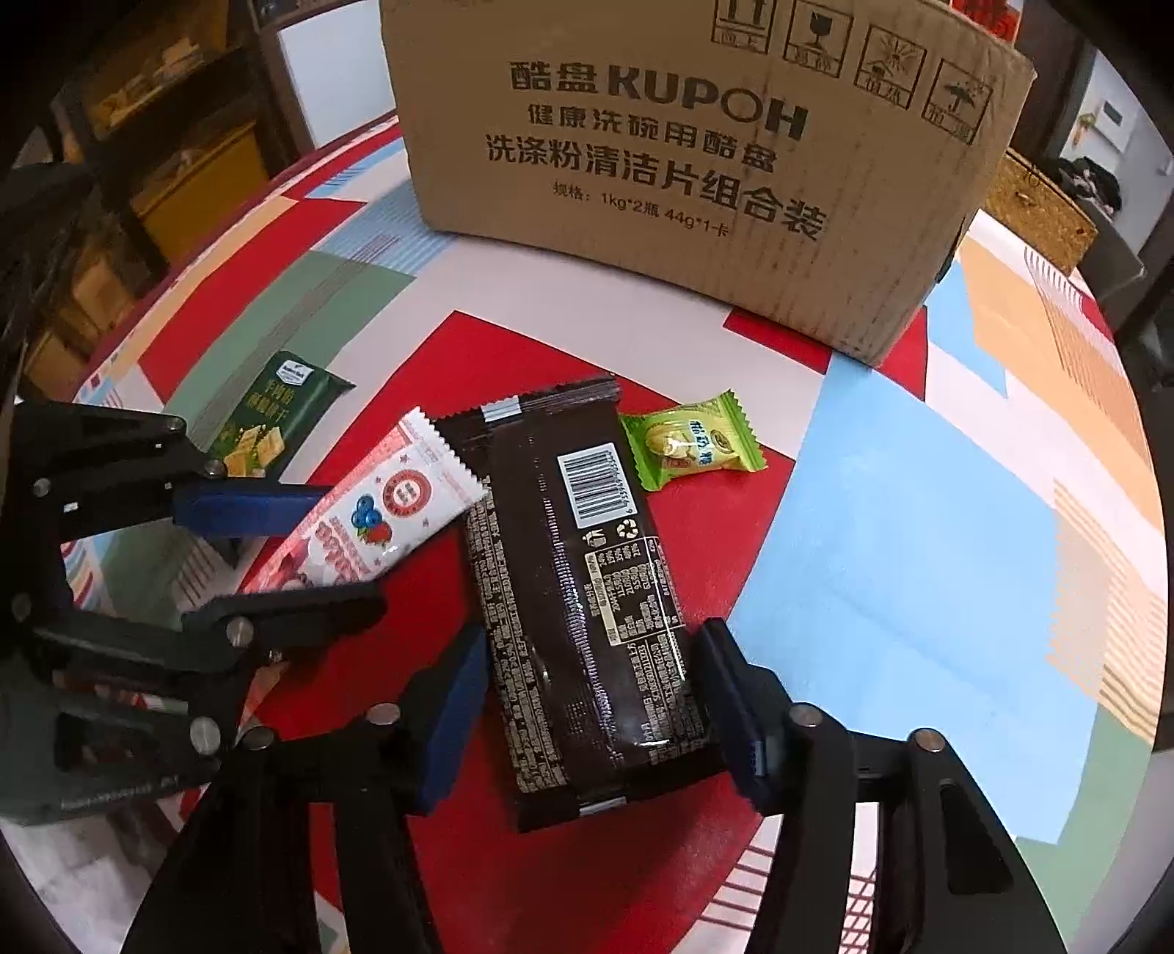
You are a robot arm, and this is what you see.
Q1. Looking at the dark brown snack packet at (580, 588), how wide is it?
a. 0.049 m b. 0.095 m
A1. a

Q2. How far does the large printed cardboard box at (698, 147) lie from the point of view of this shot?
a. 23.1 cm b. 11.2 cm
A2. b

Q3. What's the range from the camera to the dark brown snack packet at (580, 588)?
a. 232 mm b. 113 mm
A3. b

